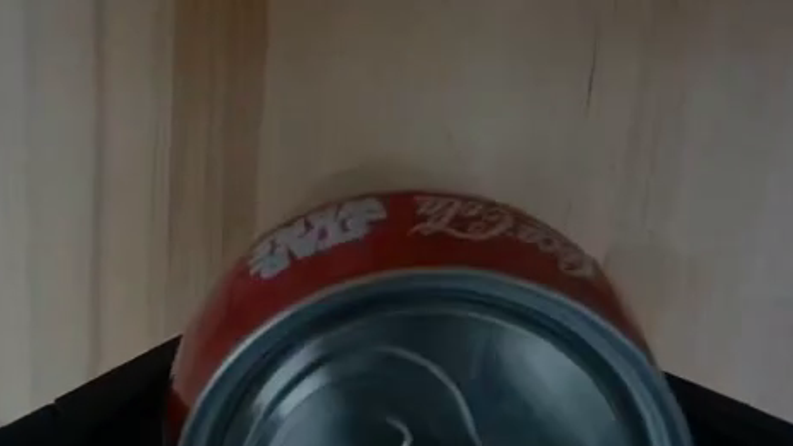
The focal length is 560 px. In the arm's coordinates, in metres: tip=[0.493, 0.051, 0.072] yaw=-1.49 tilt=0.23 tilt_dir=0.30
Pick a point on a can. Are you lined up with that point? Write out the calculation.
Can: at (428, 422)
Where the gripper would land: (386, 365)
Gap right in the picture ≈ 0.005 m
Gap up in the picture ≈ 0.001 m
Picture right, in the arm's axes = (cos(yaw), sin(yaw)) = (cos(-1.49), sin(-1.49)) = (0.081, -0.997)
Picture up, in the arm's axes = (-sin(yaw), cos(yaw)) = (0.997, 0.081)
Move = gap right × picture right + gap up × picture up = 0.005 × (0.081, -0.997) + 0.001 × (0.997, 0.081) = (0.001, -0.005) m
Target = tip + move = (0.493, 0.051) + (0.001, -0.005) = (0.494, 0.046) m
Length of the move = √(0.001² + (-0.005)²) = 0.005 m
Lined up (within 0.02 m)? 0.005 < 0.02, so yes
